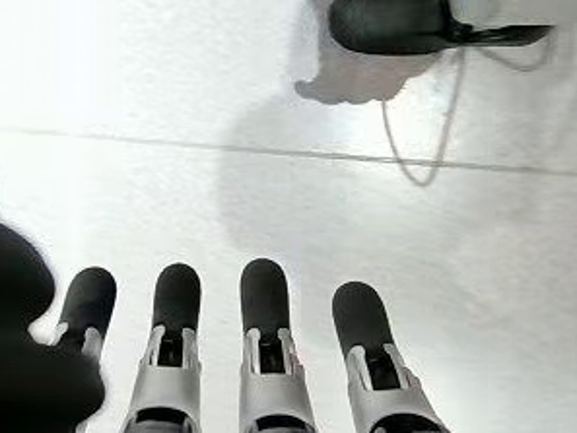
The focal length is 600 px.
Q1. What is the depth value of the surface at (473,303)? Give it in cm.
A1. 66.4 centimetres

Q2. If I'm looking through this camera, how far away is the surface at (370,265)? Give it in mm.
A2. 659 millimetres

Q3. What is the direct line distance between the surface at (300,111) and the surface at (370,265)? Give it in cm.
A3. 17.4 centimetres

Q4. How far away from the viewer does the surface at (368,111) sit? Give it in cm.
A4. 62.9 centimetres

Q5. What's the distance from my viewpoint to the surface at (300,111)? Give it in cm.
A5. 62.7 centimetres

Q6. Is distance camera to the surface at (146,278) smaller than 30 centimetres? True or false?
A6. false

